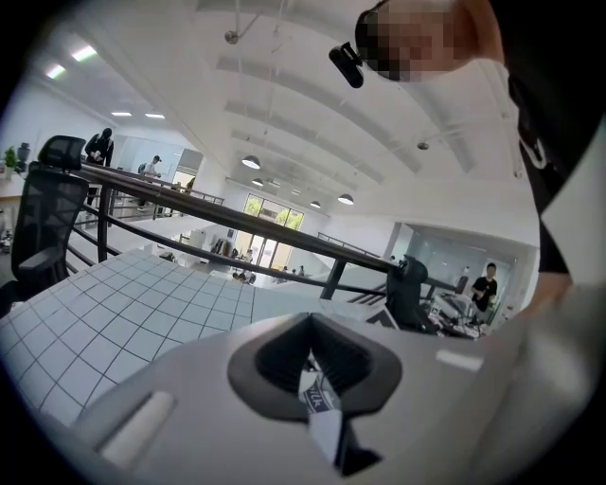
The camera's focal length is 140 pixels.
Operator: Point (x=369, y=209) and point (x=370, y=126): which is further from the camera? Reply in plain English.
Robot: That would be point (x=369, y=209).
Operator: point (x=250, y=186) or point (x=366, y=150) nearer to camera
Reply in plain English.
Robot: Point (x=366, y=150), by the look of it.
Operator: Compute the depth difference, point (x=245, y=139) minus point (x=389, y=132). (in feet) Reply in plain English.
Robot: I'd say 5.3 feet.
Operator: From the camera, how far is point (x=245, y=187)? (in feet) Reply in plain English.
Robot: The depth is 17.9 feet.
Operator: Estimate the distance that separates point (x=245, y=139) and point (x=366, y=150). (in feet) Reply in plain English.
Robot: Somewhere around 13.1 feet.
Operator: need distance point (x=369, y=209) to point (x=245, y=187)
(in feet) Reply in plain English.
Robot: It's about 16.3 feet.
